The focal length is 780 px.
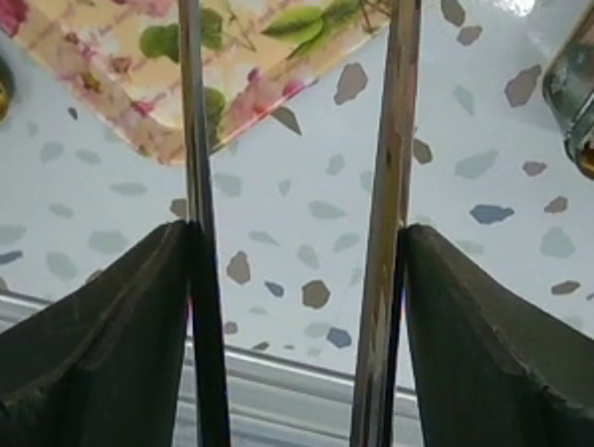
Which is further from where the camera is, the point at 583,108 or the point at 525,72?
the point at 525,72

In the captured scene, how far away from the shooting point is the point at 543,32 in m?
0.31

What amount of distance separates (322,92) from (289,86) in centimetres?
2.2

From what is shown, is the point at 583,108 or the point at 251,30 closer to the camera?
the point at 583,108

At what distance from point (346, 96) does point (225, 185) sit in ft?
0.24

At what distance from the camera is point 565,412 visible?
6.3cm

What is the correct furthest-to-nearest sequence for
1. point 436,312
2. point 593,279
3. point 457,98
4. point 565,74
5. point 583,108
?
point 593,279 → point 457,98 → point 565,74 → point 583,108 → point 436,312

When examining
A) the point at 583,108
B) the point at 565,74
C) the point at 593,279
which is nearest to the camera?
the point at 583,108

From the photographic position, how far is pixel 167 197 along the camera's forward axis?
1.209 ft

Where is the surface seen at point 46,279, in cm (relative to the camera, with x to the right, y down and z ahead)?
(-12.8, 2.8, 40.4)

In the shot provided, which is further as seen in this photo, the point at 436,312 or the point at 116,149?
the point at 116,149

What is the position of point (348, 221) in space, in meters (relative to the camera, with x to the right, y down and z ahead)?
(0.024, -0.002, 0.371)

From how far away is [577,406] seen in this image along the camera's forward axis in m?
0.07

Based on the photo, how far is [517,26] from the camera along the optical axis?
0.31 m

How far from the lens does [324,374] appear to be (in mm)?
434

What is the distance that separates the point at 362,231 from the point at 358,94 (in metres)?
0.07

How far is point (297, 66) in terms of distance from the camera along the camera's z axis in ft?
1.03

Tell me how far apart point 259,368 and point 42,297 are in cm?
12.1

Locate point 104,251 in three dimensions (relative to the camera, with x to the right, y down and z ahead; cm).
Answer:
(-9.5, 1.3, 39.1)

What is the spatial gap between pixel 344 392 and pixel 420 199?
13.4 centimetres

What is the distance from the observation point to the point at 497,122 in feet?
1.10

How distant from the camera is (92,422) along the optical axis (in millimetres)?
81

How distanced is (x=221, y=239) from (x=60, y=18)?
0.13m
